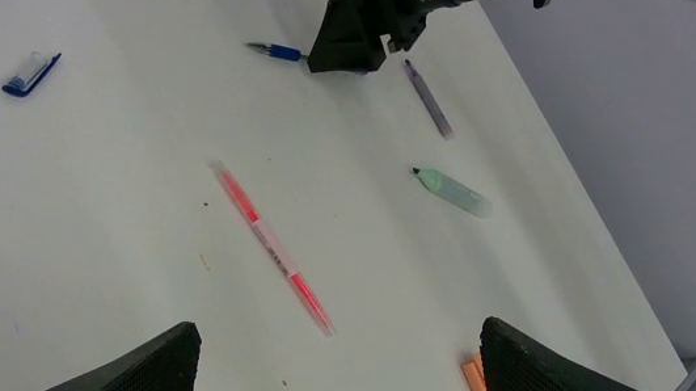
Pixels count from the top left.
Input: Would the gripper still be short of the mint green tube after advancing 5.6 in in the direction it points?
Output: yes
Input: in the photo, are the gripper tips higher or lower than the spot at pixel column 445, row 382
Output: higher
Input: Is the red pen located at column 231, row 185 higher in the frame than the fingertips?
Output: yes
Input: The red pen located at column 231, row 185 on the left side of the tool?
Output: yes
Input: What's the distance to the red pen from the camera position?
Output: 15.1 in
